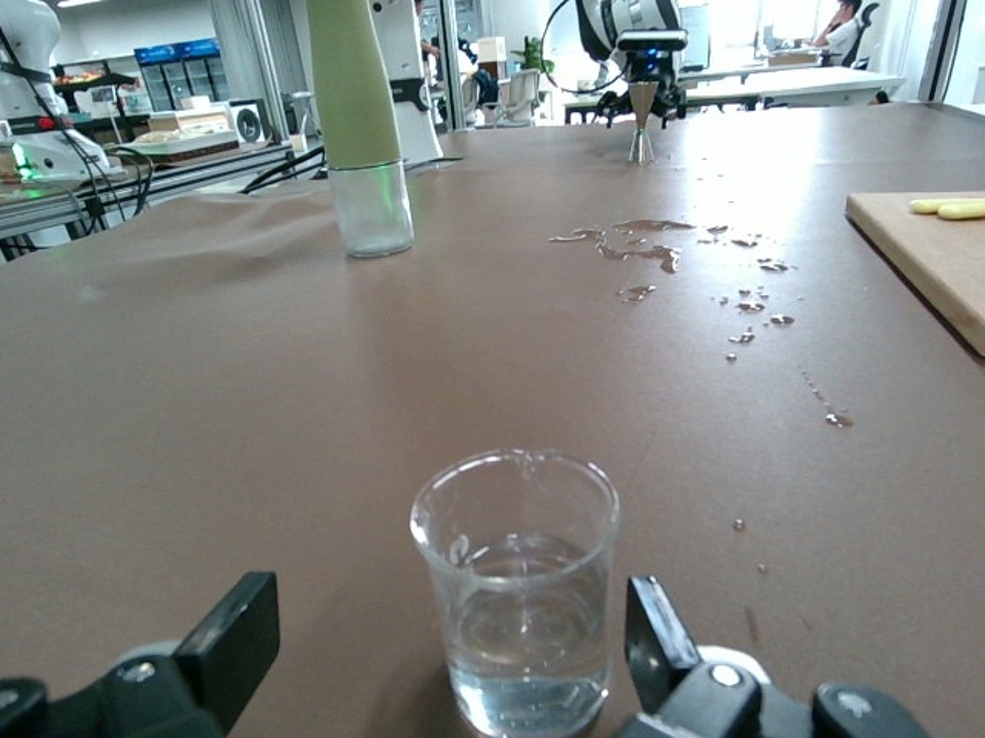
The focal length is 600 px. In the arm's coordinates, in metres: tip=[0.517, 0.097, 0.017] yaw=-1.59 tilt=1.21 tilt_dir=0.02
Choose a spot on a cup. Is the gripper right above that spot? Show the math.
Cup: pixel (514, 526)
Going straight down, the gripper lands at: (457, 588)
Gap right in the image ≈ 0.016 m
Gap up in the image ≈ 0.036 m
Image right, in the arm's axes = (cos(yaw), sin(yaw)) = (cos(-1.59), sin(-1.59)) = (-0.019, -1.000)
Image up, in the arm's axes = (-sin(yaw), cos(yaw)) = (1.000, -0.019)
Move = gap right * image right + gap up * image up = 0.016 * (-0.019, -1.000) + 0.036 * (1.000, -0.019) = (0.036, -0.017) m
Target = tip + move = (0.517, 0.097) + (0.036, -0.017) = (0.553, 0.080) m
Length of the move = sqrt(0.036^2 + (-0.017)^2) = 0.040 m
Lined up (within 0.02 m)? 0.040 >= 0.02, so no
